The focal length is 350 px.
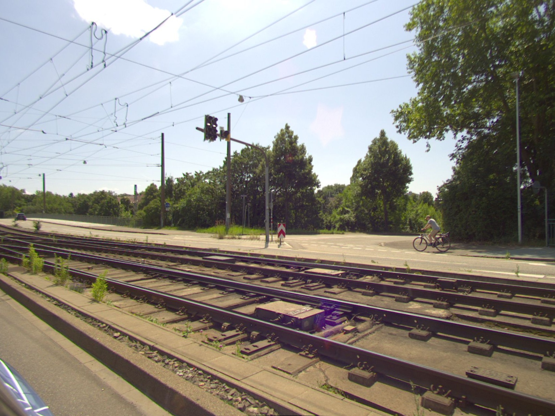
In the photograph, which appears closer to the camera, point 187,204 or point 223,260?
point 223,260

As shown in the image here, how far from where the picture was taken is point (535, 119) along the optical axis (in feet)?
65.1

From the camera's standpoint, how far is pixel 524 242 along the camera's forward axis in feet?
57.3

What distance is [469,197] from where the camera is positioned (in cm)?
2063

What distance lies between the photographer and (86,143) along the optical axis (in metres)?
20.3

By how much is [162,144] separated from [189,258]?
112ft

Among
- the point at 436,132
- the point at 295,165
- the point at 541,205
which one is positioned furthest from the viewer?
the point at 295,165

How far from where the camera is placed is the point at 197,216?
4118 cm

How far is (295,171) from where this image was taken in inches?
1513

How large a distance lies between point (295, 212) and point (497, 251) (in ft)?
104

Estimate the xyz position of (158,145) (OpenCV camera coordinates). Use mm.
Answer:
(-14772, -7586, 43430)

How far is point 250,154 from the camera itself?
4176 cm

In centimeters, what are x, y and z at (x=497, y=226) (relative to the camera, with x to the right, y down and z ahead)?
(1284, 104, 1983)

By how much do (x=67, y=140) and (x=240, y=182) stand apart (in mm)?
24604

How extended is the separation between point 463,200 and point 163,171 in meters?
33.9

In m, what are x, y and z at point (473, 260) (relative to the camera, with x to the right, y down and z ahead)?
(7.25, 1.89, 12.59)

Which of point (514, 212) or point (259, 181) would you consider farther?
point (259, 181)

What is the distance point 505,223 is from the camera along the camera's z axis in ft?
62.5

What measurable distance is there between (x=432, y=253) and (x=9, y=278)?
15621 mm

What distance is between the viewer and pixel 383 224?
4173cm

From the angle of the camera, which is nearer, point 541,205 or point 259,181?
point 541,205

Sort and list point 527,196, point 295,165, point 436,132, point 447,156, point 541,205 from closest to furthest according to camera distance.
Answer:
point 541,205, point 527,196, point 447,156, point 436,132, point 295,165

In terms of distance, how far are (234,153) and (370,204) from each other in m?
21.3
